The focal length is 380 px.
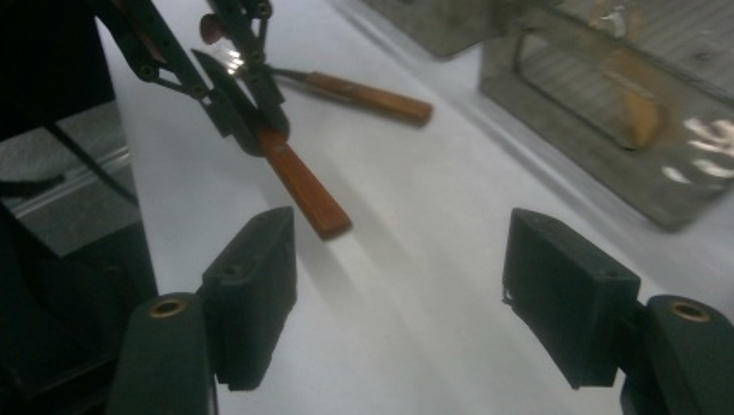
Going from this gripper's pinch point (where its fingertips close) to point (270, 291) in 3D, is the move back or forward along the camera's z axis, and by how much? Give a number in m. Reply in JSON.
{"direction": "back", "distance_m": 0.035}

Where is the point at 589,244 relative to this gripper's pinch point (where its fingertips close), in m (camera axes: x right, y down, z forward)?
(0.038, 0.001, -0.034)

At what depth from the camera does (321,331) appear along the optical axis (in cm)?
18.5

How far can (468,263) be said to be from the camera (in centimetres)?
19.4

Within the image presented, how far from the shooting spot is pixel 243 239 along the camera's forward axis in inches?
3.24

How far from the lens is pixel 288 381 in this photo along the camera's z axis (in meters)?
0.174

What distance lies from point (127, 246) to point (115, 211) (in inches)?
34.76

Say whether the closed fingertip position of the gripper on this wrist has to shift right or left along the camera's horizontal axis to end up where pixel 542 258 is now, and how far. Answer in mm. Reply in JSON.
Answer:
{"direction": "right", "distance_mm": 30}

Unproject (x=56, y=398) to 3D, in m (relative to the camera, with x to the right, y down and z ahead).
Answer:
(-0.166, 0.103, 0.201)

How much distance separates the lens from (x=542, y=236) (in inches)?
3.27

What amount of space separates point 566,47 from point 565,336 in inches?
6.20

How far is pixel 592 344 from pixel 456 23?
0.252 m

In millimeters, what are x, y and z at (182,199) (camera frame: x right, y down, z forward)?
(-120, -5, 245)

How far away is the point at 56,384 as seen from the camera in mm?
205

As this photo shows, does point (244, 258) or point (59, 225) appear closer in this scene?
point (244, 258)

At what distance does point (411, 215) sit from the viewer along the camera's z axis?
0.707 ft

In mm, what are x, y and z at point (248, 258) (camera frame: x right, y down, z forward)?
(-23, 10, 74)

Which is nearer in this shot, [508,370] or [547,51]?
[508,370]

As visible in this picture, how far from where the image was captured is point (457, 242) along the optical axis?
0.662 ft

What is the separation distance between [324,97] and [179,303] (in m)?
0.239

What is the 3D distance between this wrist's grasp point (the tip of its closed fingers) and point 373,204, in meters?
0.111

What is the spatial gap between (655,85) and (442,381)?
0.153 m

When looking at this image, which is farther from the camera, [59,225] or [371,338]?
[59,225]

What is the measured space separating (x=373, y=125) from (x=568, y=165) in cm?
12.5

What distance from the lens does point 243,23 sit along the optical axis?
0.602ft

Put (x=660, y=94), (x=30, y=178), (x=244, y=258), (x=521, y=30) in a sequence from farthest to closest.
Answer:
(x=30, y=178)
(x=521, y=30)
(x=660, y=94)
(x=244, y=258)

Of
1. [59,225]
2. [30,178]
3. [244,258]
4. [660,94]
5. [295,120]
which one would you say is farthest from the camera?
[30,178]
